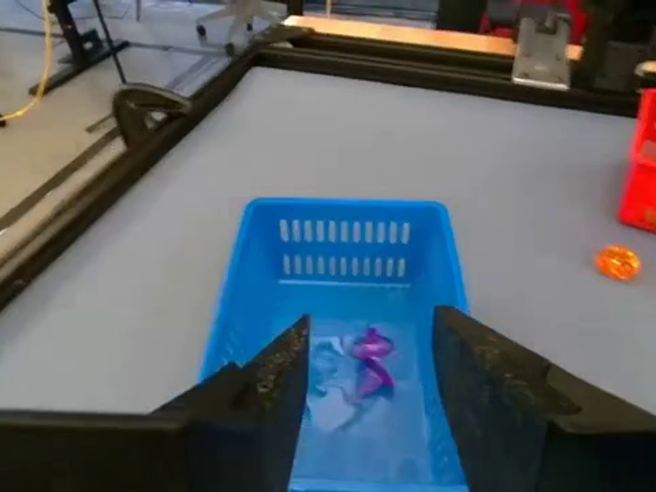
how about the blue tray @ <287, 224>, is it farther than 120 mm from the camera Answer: yep
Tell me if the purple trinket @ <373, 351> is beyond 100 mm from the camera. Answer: yep
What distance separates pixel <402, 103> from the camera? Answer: about 432 mm
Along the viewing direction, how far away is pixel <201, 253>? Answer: about 296 mm
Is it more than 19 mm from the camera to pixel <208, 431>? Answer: yep
